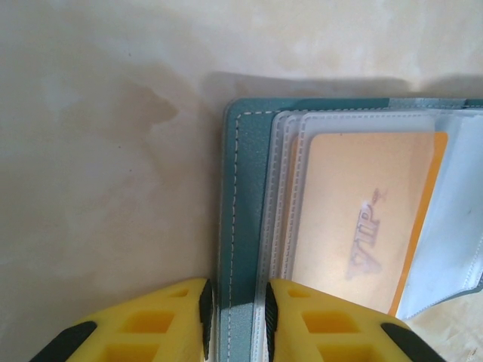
**From the fingertips, how would one move along the gripper's axes to arrive at the open folding wallet at <245, 196>? Answer in a sentence.**
Go 2mm to the right, 32mm up and 4mm forward.

